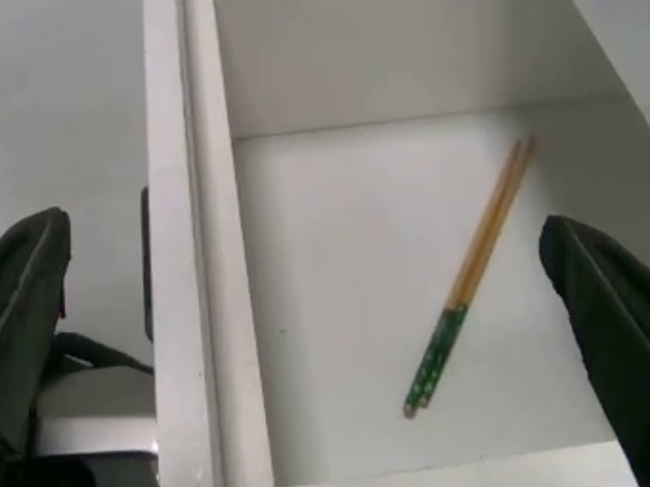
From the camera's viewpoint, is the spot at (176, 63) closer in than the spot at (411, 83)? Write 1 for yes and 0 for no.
1
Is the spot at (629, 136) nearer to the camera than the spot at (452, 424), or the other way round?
spot at (452, 424)
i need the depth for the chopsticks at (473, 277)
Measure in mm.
414
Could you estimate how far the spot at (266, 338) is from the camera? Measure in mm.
385
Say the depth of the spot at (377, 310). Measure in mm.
398
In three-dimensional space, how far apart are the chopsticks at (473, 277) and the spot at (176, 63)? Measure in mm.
232
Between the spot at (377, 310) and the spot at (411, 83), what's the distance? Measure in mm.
173
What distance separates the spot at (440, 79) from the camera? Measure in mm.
461
